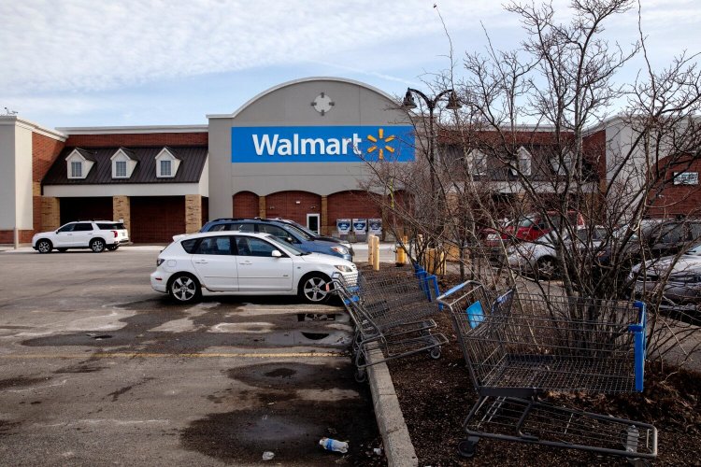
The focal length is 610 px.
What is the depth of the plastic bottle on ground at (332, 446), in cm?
469.5
